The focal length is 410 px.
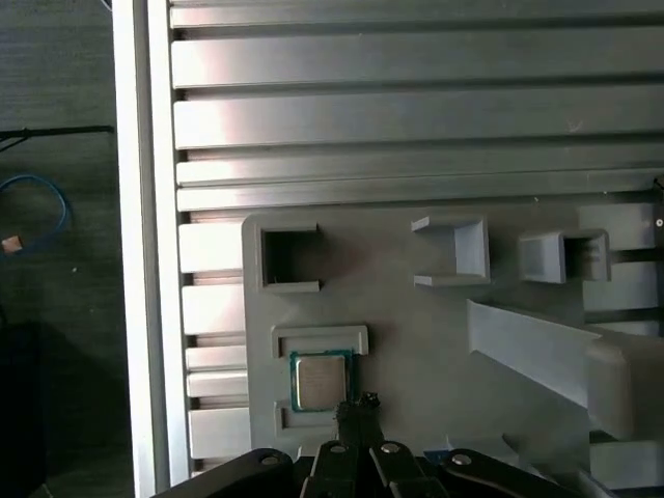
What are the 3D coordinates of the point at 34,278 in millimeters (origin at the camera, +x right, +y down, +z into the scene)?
(-798, 64, 1098)

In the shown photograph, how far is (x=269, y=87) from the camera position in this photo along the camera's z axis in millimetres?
267

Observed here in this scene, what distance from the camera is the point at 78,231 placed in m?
1.103

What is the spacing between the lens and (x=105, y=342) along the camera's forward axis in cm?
109.6

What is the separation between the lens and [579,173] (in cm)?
27.2

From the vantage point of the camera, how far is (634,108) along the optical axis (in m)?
0.273

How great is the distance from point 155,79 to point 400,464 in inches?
10.48

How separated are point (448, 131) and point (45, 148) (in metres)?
1.215

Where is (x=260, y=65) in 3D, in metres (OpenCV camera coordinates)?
(-0.045, -0.123, 0.266)

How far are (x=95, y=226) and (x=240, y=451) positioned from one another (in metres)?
1.041

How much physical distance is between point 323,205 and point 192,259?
0.091 m

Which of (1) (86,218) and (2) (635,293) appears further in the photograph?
(1) (86,218)

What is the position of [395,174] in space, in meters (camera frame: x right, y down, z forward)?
(0.043, -0.052, 0.268)

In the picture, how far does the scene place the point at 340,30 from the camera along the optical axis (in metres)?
0.269

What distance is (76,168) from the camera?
3.634 feet

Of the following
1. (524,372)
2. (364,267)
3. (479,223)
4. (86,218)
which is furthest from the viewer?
(86,218)

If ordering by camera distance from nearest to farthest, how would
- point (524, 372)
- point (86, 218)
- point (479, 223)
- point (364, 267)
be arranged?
1. point (524, 372)
2. point (479, 223)
3. point (364, 267)
4. point (86, 218)

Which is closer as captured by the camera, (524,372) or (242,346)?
(524,372)

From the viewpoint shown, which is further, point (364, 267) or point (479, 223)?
point (364, 267)

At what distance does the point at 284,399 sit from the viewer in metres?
0.255

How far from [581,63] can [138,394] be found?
1.194ft

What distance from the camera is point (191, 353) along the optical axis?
0.863 feet

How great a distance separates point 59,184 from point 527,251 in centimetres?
122.5
